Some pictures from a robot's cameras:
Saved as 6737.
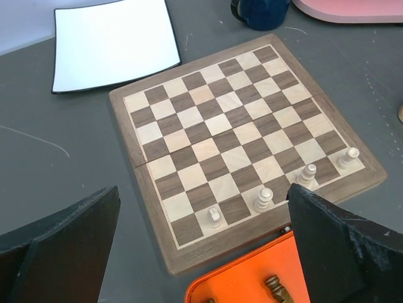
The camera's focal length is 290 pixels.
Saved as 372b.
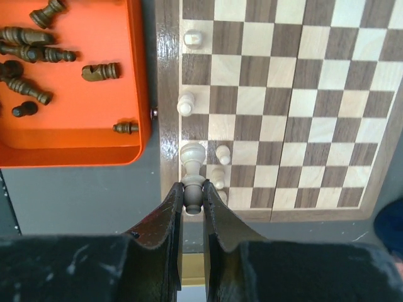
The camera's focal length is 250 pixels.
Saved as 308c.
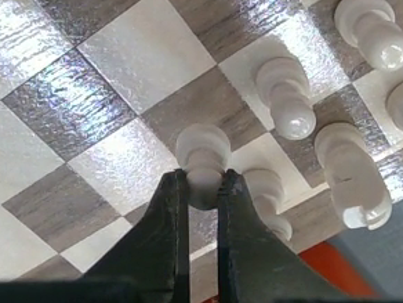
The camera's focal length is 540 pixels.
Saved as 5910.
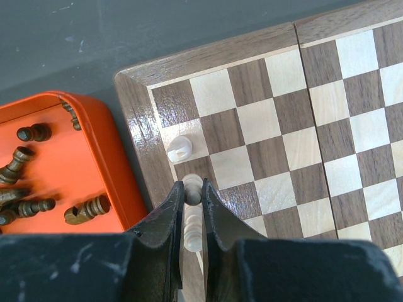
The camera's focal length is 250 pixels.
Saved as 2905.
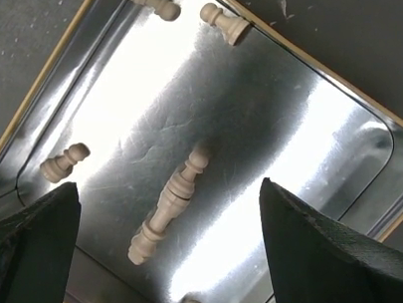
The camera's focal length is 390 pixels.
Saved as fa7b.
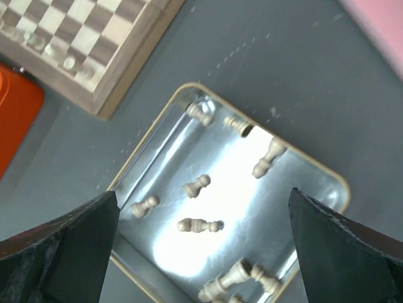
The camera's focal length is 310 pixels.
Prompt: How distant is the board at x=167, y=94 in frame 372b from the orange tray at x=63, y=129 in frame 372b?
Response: 5.4 inches

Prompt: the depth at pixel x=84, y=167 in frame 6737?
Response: 16.6 inches

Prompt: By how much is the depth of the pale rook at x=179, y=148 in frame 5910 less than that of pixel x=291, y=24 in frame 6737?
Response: 14.5 inches

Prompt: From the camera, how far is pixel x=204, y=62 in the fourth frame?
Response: 7.3 inches

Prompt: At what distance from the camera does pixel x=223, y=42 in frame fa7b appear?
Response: 13.7 inches

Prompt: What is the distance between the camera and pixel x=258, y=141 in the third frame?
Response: 7.1 inches

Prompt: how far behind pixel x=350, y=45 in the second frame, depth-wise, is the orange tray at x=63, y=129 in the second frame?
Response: 1.6 inches

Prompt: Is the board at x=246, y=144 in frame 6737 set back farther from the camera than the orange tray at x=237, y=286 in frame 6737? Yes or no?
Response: yes

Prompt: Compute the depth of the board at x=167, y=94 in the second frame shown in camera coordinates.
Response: 10.3 inches

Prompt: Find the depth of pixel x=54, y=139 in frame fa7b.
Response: 15.4 inches

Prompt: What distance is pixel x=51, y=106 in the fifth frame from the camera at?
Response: 9.6 inches

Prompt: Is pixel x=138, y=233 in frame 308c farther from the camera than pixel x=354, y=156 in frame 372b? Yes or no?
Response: no

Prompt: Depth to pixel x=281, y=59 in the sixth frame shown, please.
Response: 12.9 inches

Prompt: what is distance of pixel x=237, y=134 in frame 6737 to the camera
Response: 15.6 inches

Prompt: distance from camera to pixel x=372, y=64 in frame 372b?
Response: 10.2 inches

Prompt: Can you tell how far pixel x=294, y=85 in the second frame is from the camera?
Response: 10.3 inches

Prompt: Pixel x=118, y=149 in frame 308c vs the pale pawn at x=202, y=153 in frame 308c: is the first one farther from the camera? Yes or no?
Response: yes

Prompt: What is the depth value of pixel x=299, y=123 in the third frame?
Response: 5.7 inches

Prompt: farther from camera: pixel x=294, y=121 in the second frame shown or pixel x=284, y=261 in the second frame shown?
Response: pixel x=294, y=121 in the second frame shown

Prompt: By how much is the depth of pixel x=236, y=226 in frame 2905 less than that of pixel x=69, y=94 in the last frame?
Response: 4.5 inches

